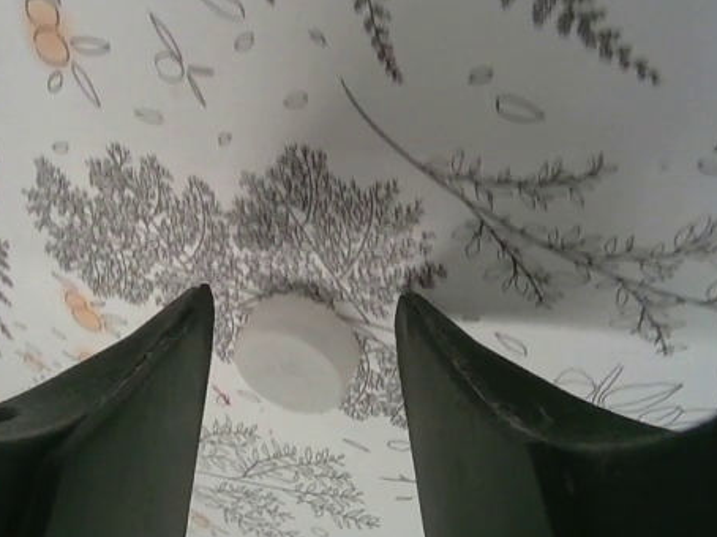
**Question:** What's the camera depth reading for the table seen at x=514, y=37?
**Answer:** About 10.5 cm

**Question:** What's the camera depth reading for the white cap seen at x=296, y=352?
**Answer:** About 16.7 cm

**Question:** What's the camera depth reading for the point at x=255, y=506?
**Answer:** About 24.5 cm

